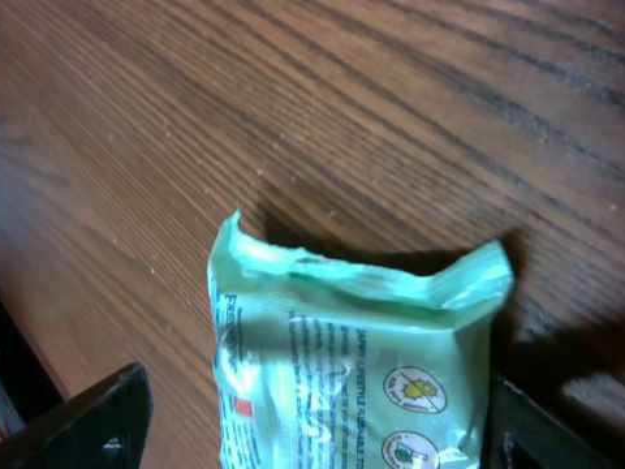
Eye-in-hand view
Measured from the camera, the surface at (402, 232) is 10.0 cm away.
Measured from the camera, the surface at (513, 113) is 7.8 cm away.
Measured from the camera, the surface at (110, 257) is 20.8 cm away.
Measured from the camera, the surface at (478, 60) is 8.0 cm away.
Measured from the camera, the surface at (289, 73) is 11.0 cm away.
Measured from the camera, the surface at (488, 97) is 8.0 cm away.
